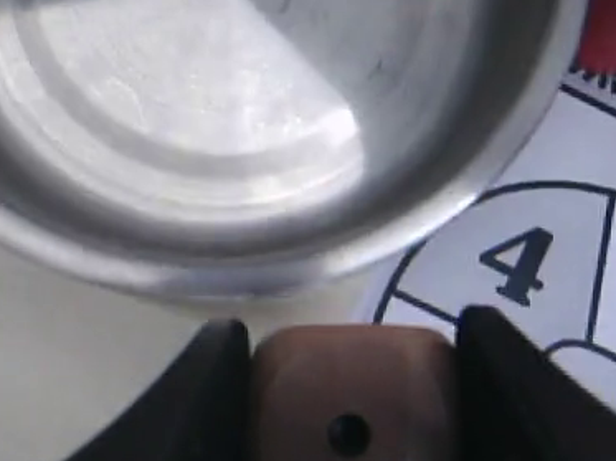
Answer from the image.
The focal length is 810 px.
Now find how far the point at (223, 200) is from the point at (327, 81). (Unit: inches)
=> 1.8 in
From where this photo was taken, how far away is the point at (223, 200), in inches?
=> 8.9 in
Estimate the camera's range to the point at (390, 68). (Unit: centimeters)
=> 22.9 cm
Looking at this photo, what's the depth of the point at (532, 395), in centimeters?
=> 9.1 cm
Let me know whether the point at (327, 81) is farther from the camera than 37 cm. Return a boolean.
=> False
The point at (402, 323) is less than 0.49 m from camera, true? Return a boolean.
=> True
